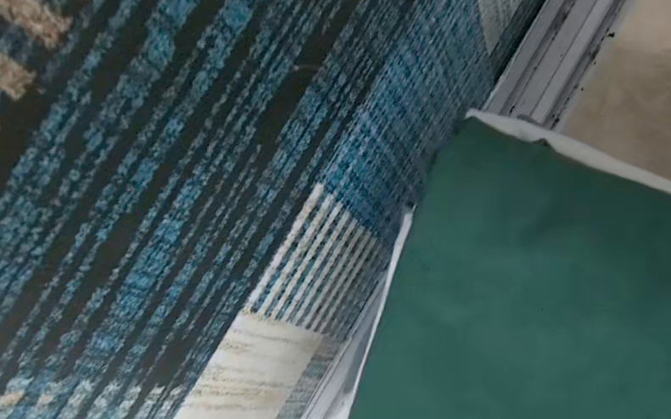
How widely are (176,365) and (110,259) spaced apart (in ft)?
0.24

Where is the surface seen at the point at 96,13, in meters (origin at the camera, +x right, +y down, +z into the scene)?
(-0.062, -0.048, 0.162)

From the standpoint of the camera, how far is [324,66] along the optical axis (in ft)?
0.82

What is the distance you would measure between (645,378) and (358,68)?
17.5cm

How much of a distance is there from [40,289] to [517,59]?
325 mm

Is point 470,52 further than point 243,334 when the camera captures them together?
Yes

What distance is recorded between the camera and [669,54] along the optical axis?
13.14 inches

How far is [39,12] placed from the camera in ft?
0.50

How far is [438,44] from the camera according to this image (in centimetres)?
32.1

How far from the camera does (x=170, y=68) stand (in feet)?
0.62

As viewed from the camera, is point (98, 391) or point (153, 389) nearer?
point (98, 391)

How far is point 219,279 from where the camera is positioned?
25.5 cm

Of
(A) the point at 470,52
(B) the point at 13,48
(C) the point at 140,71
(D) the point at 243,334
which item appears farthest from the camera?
(A) the point at 470,52

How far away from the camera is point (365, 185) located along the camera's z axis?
323mm

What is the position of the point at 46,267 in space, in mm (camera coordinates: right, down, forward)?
(-87, 17, 185)

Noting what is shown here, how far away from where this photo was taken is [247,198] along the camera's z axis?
24.6 centimetres

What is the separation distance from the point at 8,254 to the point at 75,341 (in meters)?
0.05

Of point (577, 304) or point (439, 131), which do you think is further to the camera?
point (439, 131)

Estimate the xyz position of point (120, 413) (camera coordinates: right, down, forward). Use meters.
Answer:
(-0.088, 0.080, 0.244)

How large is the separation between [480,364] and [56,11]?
0.18m

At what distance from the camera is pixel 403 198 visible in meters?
0.37

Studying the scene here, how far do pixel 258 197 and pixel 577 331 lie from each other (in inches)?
5.55

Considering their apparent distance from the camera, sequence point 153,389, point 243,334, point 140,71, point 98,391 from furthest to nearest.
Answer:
point 243,334, point 153,389, point 98,391, point 140,71
